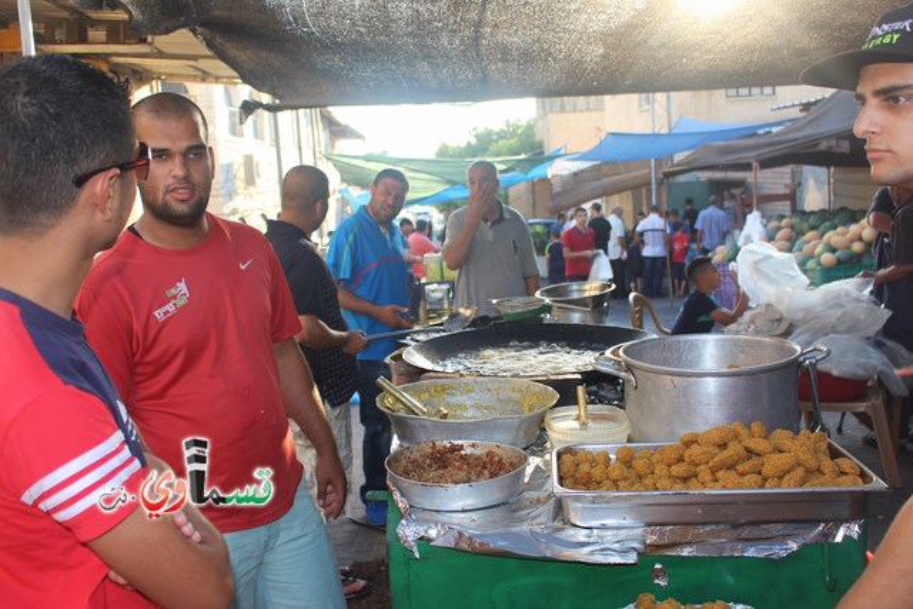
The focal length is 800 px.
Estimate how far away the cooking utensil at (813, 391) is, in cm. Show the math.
Edge pixels: (815, 346), (811, 430)
Real span ≈ 27.8 cm
Span in the image = √((815 − 811)² + (430 − 346)²) = 84 px
Distance from the camera = focal length × real span ÷ span in the image = 800 × 27.8 ÷ 84 = 264.8 cm
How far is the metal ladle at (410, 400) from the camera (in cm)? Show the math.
Edge pixels: (376, 380), (446, 418)
Real span ≈ 29.6 cm
Span in the image = √((446 − 376)² + (418 − 380)²) = 80 px
Distance from the camera = focal length × real span ÷ span in the image = 800 × 29.6 ÷ 80 = 296.0 cm
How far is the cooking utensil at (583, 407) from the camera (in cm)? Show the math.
Edge pixels: (580, 384), (583, 426)
Real span ≈ 14.5 cm
Span in the image = √((583 − 580)² + (426 − 384)²) = 42 px
Distance from the camera = focal length × real span ÷ span in the image = 800 × 14.5 ÷ 42 = 276.2 cm
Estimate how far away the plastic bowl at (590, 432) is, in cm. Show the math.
Edge pixels: (544, 428), (628, 421)
Real span ≈ 29.0 cm
Span in the image = √((628 − 544)² + (428 − 421)²) = 84 px
Distance from the camera = focal length × real span ÷ span in the image = 800 × 29.0 ÷ 84 = 276.2 cm
